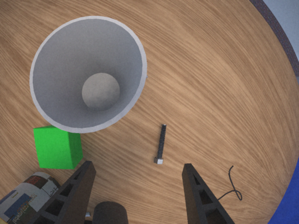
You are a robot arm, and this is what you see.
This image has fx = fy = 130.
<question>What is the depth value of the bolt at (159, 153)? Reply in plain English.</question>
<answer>Close to 17.6 cm.</answer>
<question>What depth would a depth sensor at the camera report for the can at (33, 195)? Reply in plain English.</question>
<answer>Approximately 8.8 cm.</answer>
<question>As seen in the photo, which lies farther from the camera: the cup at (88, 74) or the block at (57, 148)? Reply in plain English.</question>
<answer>It would be the cup.</answer>
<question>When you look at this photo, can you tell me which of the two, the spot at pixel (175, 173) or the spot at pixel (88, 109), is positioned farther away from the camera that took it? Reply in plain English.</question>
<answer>the spot at pixel (175, 173)</answer>
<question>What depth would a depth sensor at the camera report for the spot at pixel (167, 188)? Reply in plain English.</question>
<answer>It's roughly 18.8 cm from the lens.</answer>
